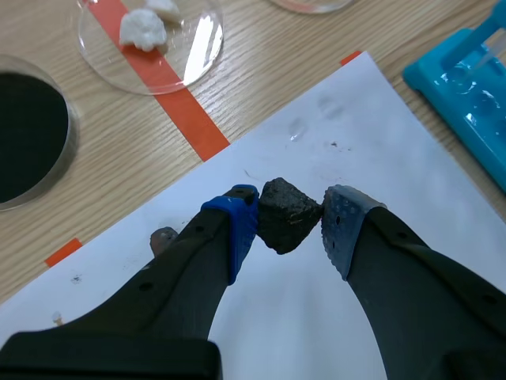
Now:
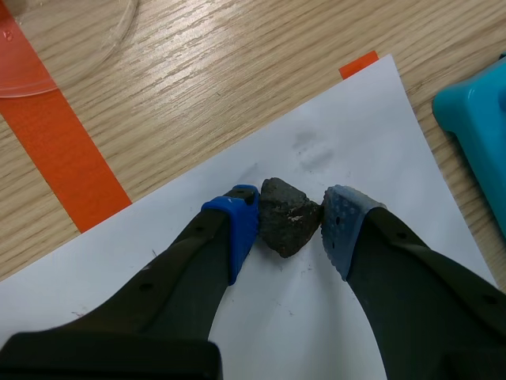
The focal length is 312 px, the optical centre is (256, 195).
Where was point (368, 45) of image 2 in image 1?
[354, 47]
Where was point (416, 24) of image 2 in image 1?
[382, 32]
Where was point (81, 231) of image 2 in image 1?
[203, 161]
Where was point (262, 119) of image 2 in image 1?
[297, 94]
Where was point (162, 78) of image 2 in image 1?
[239, 77]
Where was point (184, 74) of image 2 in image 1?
[248, 75]
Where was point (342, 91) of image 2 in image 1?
[343, 73]
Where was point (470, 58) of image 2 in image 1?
[422, 46]
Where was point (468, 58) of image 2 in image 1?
[421, 47]
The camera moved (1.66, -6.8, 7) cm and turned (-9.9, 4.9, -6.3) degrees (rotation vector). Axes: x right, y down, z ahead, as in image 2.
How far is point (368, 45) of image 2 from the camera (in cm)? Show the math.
Same point in image 1: (354, 47)
Lens distortion: small
Corrected for the turn = (354, 47) rotated by (9.9, -4.9, 6.3) degrees = (353, -9)
Parallax in y = -9 - 45 = -54 px
Pixels from centre = -9 - 195 = -204 px
Depth = (focal length * move down - pixels from centre * move ahead) / parallax = (312 * (-6.8) - (-204) * 7) / (-54) = (-2121.6 - (-1428)) / (-54) = -693.6 / (-54) = 12.8 cm
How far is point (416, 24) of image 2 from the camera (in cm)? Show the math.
Same point in image 1: (382, 32)
Lens distortion: small
Corrected for the turn = (382, 32) rotated by (9.9, -4.9, 6.3) degrees = (385, -21)
Parallax in y = -21 - 24 = -45 px
Pixels from centre = -21 - 195 = -216 px
Depth = (focal length * move down - pixels from centre * move ahead) / parallax = (312 * (-6.8) - (-216) * 7) / (-45) = (-2121.6 - (-1512)) / (-45) = -609.6 / (-45) = 13.5 cm
